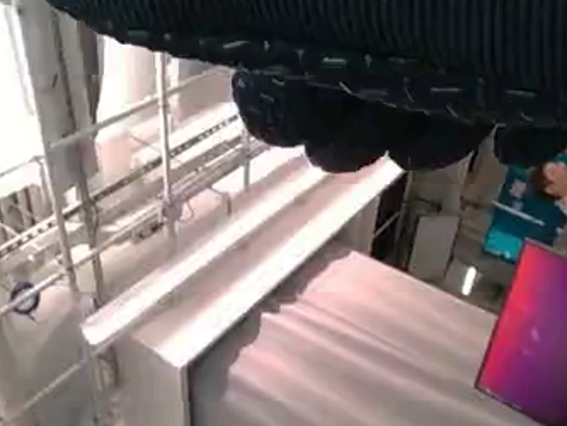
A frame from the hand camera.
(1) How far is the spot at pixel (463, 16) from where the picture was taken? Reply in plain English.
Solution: It's 2.7in away.
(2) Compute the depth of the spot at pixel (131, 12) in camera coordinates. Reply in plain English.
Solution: About 3.4in.
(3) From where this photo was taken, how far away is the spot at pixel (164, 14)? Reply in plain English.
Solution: Approximately 3.4in.
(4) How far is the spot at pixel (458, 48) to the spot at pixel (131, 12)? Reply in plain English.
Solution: About 1.6in.
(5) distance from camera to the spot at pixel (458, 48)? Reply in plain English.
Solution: I'd estimate 2.8in.
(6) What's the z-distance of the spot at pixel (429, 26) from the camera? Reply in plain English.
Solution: I'd say 2.8in.
